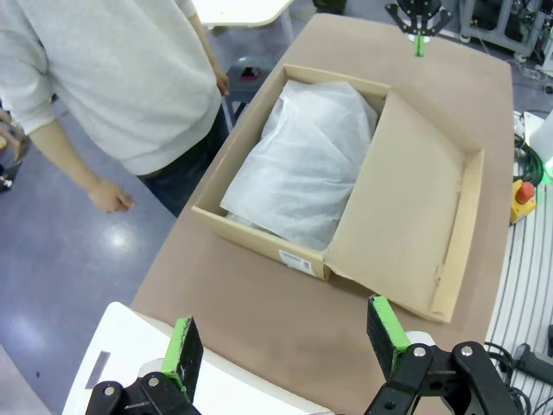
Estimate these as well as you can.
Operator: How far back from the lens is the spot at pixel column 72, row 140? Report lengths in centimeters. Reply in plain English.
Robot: From the lens, the spot at pixel column 72, row 140 is about 227.9 cm away.
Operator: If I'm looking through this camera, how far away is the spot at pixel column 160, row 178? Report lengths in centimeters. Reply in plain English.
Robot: From the lens, the spot at pixel column 160, row 178 is about 76.4 cm away.
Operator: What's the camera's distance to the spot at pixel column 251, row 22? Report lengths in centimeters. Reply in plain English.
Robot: The range from the camera to the spot at pixel column 251, row 22 is 82.7 cm.
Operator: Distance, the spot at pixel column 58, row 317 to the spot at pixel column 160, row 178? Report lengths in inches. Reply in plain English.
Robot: The actual distance between the spot at pixel column 58, row 317 and the spot at pixel column 160, row 178 is close to 64.0 in.
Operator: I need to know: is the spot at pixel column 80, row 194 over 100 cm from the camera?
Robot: Yes
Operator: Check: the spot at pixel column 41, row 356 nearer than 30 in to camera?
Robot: No
